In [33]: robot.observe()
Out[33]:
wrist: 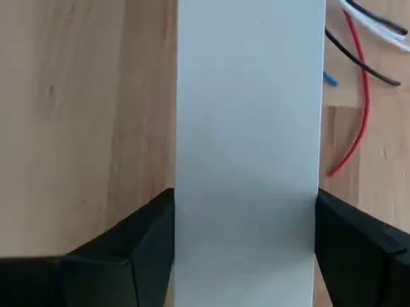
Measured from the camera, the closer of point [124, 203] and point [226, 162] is point [226, 162].
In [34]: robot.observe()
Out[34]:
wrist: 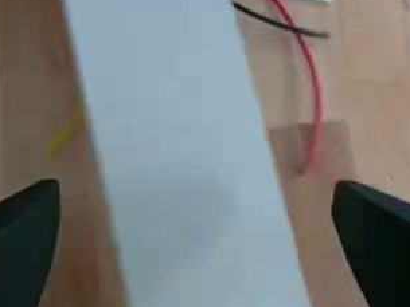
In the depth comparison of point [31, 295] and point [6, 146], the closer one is point [31, 295].
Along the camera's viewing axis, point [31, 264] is 86 mm out.
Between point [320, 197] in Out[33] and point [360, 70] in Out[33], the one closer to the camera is point [320, 197] in Out[33].
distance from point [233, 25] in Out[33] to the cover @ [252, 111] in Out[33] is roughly 27 mm
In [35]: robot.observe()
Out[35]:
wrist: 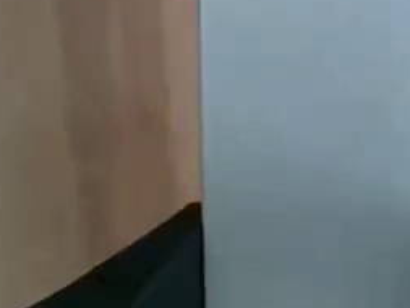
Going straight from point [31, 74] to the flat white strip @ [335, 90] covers 94 mm.
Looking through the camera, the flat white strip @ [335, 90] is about 85 mm away.
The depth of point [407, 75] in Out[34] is 189 mm.
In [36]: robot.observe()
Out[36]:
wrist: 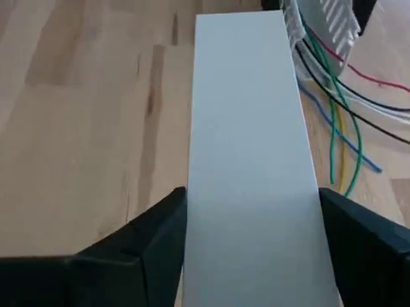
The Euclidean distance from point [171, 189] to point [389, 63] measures 235 mm.
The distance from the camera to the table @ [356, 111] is 218 mm.
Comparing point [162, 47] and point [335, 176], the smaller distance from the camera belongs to point [335, 176].
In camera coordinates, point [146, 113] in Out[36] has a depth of 208 mm.
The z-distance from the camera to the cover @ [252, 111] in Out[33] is 87 mm.
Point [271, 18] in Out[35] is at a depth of 86 mm.
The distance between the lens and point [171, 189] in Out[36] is 180 mm.
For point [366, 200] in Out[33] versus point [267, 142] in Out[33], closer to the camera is point [267, 142] in Out[33].
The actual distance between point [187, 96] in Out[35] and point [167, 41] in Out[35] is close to 16 mm.
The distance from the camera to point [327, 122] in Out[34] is 175 mm.
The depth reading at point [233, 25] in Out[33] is 86 mm.
